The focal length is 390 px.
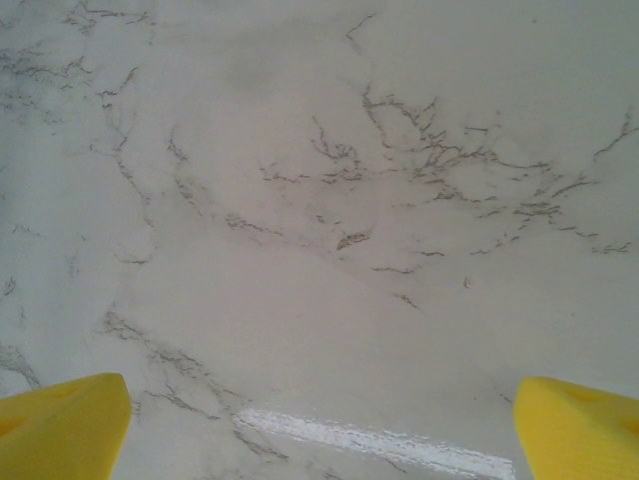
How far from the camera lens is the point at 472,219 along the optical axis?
0.493 feet

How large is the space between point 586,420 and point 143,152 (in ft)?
0.689

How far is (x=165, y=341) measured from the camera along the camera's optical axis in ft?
0.668

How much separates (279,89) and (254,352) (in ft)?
0.399

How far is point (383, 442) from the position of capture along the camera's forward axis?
0.165 m

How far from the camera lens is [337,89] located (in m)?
0.167

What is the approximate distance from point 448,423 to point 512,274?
6.4 cm

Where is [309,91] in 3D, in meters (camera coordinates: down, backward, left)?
(-0.066, -0.172, 0.004)

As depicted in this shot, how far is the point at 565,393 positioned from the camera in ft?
0.259

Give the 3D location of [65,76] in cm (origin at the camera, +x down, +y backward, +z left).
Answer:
(-9.5, -22.3, 14.5)

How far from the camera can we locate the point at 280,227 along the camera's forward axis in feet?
0.586

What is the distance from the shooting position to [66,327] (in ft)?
0.751

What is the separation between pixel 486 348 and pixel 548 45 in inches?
4.45

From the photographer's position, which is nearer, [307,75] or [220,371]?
[307,75]

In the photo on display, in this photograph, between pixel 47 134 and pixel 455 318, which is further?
pixel 47 134

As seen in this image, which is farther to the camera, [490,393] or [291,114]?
[291,114]

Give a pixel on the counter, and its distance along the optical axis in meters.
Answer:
(319,200), 0.172 meters

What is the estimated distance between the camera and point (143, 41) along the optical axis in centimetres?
20.3
